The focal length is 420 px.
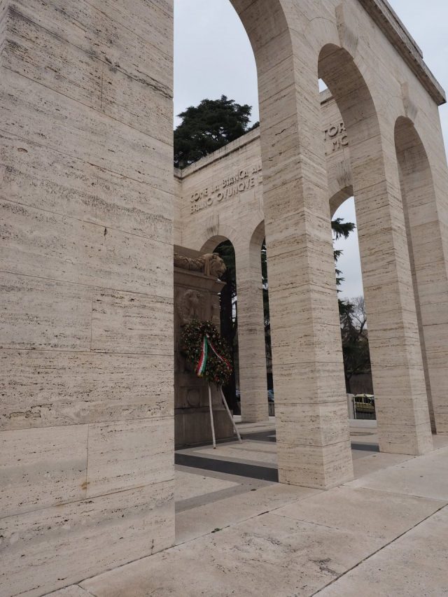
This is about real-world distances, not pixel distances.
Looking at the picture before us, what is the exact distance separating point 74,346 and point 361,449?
686cm

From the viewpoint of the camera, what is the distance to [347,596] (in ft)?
8.46

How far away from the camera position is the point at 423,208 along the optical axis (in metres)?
11.2

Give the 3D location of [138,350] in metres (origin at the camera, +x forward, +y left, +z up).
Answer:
(3.56, 0.73, -0.45)

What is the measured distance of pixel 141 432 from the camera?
3.44 metres

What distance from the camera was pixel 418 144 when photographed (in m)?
11.1

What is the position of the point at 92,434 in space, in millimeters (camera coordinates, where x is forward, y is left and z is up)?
(3139, 994, -1028)

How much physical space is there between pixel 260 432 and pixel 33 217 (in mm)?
10110

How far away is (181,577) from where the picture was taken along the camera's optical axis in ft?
9.36

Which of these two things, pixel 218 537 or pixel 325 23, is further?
pixel 325 23

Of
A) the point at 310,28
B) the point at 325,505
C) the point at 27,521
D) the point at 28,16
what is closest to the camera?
the point at 27,521

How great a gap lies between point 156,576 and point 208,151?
29739mm

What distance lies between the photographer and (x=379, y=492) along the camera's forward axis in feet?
16.4

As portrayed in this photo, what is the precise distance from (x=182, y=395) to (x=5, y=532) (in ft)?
22.2

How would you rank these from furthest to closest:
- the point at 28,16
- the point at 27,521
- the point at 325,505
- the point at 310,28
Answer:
the point at 310,28
the point at 325,505
the point at 28,16
the point at 27,521

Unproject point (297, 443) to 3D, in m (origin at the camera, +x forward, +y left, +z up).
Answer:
(5.54, -0.97, -1.93)

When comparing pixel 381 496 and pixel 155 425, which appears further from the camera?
pixel 381 496

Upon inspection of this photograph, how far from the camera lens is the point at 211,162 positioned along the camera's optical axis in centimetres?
1922

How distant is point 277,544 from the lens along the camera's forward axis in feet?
11.1

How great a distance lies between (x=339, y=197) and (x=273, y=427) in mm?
8162

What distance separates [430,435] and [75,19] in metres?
8.62

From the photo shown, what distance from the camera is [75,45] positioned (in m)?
3.60

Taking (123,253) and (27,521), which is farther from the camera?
(123,253)
